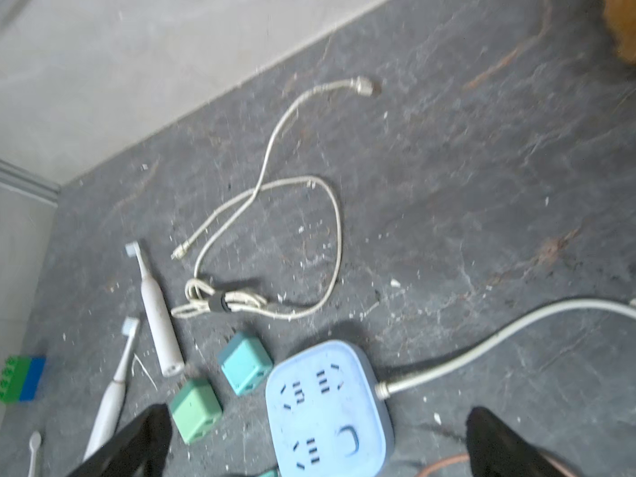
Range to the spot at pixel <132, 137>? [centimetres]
59.9 centimetres or so.
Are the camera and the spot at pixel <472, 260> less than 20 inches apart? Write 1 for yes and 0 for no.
1
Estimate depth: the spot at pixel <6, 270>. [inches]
About 25.2 inches from the camera.
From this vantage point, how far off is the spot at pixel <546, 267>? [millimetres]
It's about 227 millimetres away.
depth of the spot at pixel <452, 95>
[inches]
It's 12.1 inches away.
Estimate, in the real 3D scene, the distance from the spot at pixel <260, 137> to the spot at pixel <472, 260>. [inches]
Somewhere around 12.2 inches.
